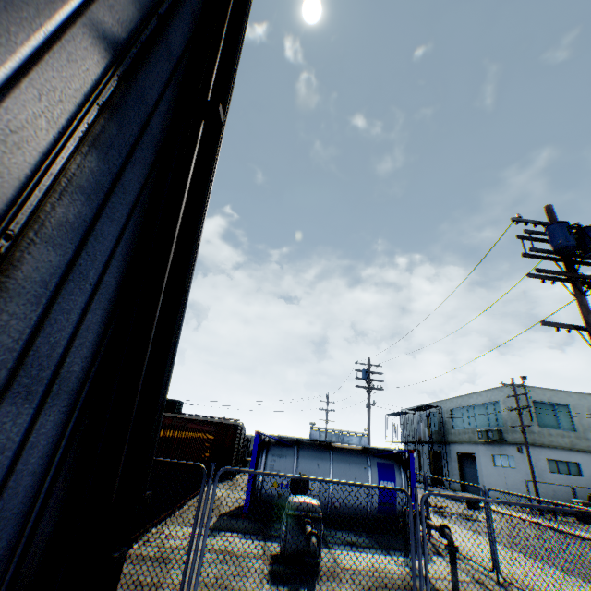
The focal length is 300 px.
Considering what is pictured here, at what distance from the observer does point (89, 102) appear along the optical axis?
2.12 metres

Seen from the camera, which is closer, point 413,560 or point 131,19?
point 131,19

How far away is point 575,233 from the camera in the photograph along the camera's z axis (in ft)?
24.7

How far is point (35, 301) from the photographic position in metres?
1.90

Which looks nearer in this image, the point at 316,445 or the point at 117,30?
the point at 117,30

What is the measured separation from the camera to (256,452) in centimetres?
1227

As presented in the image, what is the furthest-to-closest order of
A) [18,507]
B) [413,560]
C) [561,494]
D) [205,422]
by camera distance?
1. [561,494]
2. [205,422]
3. [413,560]
4. [18,507]

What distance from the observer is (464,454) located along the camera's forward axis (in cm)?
3409

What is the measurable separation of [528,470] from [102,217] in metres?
34.9

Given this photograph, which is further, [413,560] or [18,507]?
[413,560]

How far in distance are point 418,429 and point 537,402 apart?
1519 cm

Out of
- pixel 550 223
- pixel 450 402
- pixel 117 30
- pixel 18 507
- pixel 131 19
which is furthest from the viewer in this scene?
pixel 450 402

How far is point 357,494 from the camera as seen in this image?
39.2ft

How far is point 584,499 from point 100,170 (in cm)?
3803

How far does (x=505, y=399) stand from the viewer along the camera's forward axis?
93.4 ft

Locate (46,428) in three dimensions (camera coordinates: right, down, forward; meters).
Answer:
(-1.80, 0.97, 2.14)

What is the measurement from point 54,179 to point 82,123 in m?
0.50

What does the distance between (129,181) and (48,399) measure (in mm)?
1927

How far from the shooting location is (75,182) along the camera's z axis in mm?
2096

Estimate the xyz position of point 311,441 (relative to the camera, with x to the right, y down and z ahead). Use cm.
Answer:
(73, 658, 1328)

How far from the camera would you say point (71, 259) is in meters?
2.16

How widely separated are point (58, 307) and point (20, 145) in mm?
1032

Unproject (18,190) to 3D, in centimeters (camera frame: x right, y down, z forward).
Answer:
(-158, -60, 169)
